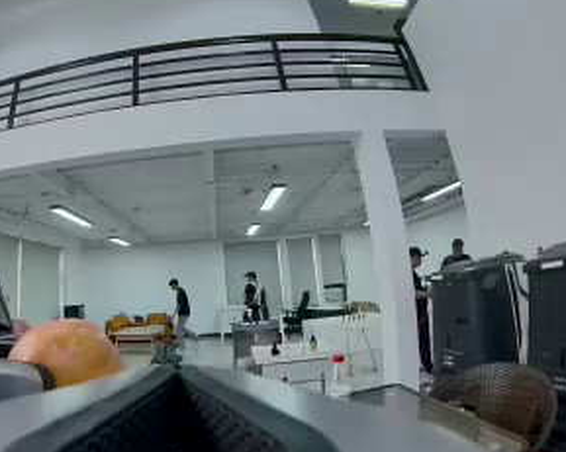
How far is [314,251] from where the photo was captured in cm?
602.0

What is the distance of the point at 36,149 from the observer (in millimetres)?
1938

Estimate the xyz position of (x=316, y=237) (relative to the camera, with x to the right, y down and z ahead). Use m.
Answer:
(0.663, 0.233, 6.091)

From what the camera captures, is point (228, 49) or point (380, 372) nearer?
point (228, 49)

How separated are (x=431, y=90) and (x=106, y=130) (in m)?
3.191

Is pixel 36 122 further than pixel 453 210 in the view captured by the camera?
No

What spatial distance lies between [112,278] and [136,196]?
2.139 metres

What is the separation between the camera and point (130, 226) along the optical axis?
184.49 inches

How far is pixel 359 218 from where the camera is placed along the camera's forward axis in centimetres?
626.7

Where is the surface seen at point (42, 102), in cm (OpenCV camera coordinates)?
(-233.3, -128.0, 215.4)

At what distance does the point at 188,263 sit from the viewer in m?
5.210

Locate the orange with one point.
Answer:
[67,351]

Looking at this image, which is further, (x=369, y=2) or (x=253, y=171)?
(x=369, y=2)

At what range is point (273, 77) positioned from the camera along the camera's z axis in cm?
275.4

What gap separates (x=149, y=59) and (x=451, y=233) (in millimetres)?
5774

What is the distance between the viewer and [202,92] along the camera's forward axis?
258.7 centimetres

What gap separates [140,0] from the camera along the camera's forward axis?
104.21 inches

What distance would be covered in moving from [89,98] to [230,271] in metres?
4.027
